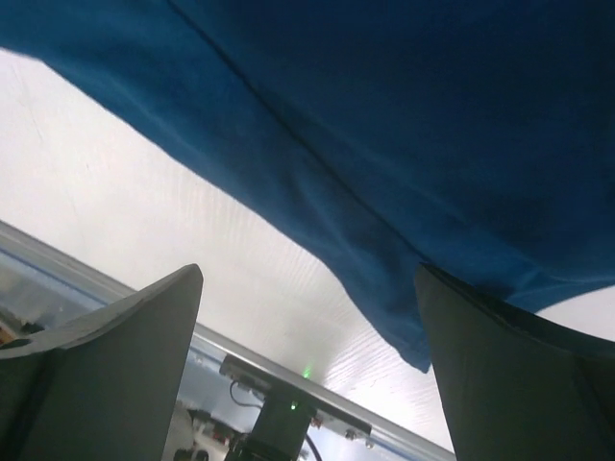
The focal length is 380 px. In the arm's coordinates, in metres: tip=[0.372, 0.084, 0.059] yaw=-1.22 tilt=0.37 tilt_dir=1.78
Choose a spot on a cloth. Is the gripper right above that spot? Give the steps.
Cloth: pixel (400, 133)
Spot straight below the gripper: (352, 184)
Gap right in the picture ≈ 0.021 m
Gap up in the picture ≈ 0.052 m
Picture right, in the arm's axes = (cos(yaw), sin(yaw)) = (cos(-1.22), sin(-1.22)) = (0.344, -0.939)
Picture up, in the arm's axes = (-sin(yaw), cos(yaw)) = (0.939, 0.344)
Move = gap right * picture right + gap up * picture up = 0.021 * (0.344, -0.939) + 0.052 * (0.939, 0.344) = (0.056, -0.002) m
Goal = tip + move = (0.372, 0.084) + (0.056, -0.002) = (0.428, 0.082) m
Length of the move = sqrt(0.056^2 + (-0.002)^2) = 0.056 m
Lined up (within 0.02 m)? 0.056 >= 0.02, so no
